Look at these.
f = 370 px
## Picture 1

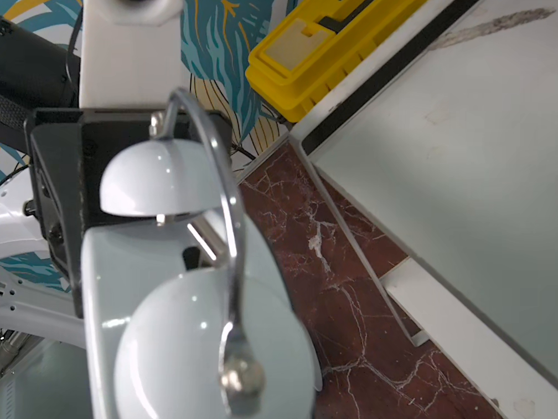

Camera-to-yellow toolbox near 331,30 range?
Seen from the camera, the yellow toolbox near 331,30 lies at a depth of 58.4 centimeters.

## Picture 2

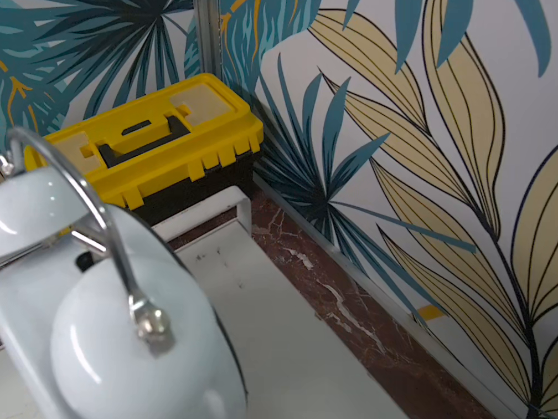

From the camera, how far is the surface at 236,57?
The surface at 236,57 has a depth from the camera of 68.1 centimeters.

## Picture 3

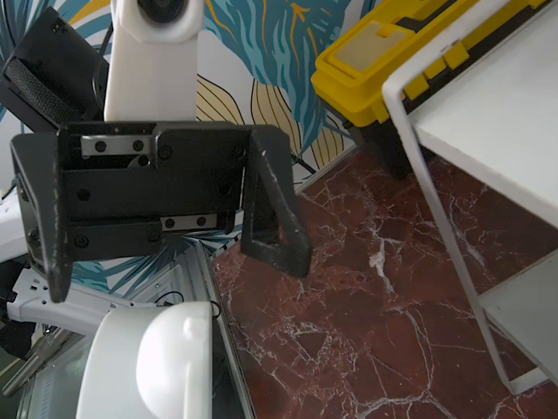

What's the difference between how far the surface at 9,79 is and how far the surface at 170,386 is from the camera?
The extra depth of the surface at 9,79 over the surface at 170,386 is 11.6 centimeters.

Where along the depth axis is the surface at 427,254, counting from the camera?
The depth of the surface at 427,254 is 55.1 centimeters.

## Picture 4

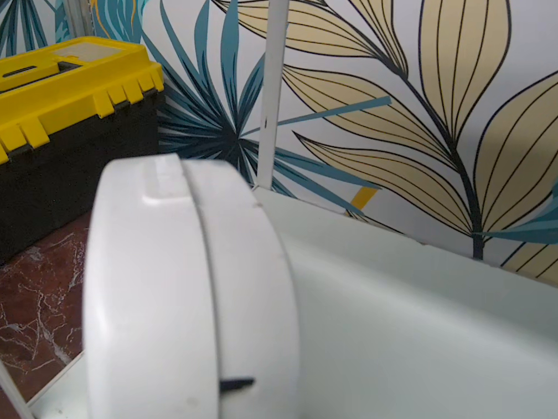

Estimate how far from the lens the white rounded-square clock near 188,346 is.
The photo places the white rounded-square clock near 188,346 at a depth of 5.9 centimeters.

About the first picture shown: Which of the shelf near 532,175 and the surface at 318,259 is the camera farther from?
Between the shelf near 532,175 and the surface at 318,259, the more distant from the lens is the surface at 318,259.

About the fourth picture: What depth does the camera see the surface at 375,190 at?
The distance between the lens and the surface at 375,190 is 55.8 centimeters.

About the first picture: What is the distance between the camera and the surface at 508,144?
The camera sees the surface at 508,144 at a depth of 19.5 centimeters.

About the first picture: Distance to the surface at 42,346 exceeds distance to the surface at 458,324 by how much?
The front-to-back separation from the surface at 458,324 back to the surface at 42,346 is 43.7 centimeters.

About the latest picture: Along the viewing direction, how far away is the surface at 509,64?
The photo places the surface at 509,64 at a depth of 44.6 centimeters.

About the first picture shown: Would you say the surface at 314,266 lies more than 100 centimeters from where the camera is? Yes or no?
no

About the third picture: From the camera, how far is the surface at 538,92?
Along the camera's viewing axis, the surface at 538,92 is 18.2 centimeters out.

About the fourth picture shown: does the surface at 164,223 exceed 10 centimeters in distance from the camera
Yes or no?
no

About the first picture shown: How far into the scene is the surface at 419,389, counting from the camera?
From where the picture was taken, the surface at 419,389 is about 45.9 centimeters away.

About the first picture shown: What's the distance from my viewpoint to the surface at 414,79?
The surface at 414,79 sits 24.1 centimeters from the camera.

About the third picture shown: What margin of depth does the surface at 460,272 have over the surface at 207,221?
The offset in depth of the surface at 460,272 relative to the surface at 207,221 is 5.9 centimeters.

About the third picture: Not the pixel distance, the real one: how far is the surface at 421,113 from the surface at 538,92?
The surface at 421,113 and the surface at 538,92 are 4.3 centimeters apart.

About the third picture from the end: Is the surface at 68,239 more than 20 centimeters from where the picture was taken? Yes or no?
no

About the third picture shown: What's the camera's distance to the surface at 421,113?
Seen from the camera, the surface at 421,113 lies at a depth of 20.8 centimeters.

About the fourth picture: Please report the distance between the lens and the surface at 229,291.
Judging by eye, the surface at 229,291 is 6.6 centimeters from the camera.

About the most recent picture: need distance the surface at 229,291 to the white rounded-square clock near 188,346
The distance from the surface at 229,291 to the white rounded-square clock near 188,346 is 1.2 centimeters.

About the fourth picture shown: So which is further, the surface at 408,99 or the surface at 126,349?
Between the surface at 408,99 and the surface at 126,349, the one lying at greater depth is the surface at 408,99.

